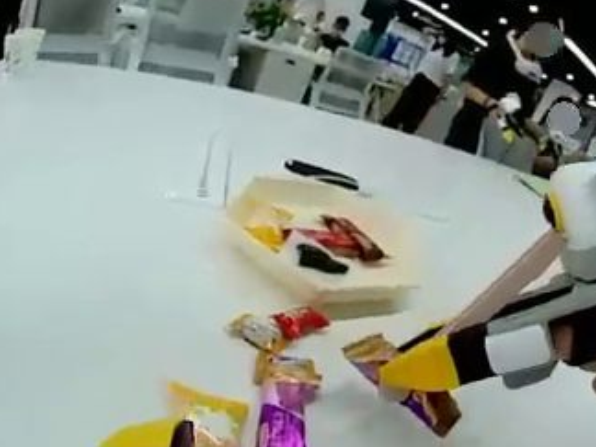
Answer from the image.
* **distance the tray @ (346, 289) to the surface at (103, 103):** 54.9cm
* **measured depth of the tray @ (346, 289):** 31.8cm
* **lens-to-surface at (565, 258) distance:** 17.3cm
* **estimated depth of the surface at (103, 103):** 60.3cm
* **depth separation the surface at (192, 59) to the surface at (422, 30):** 329.0cm
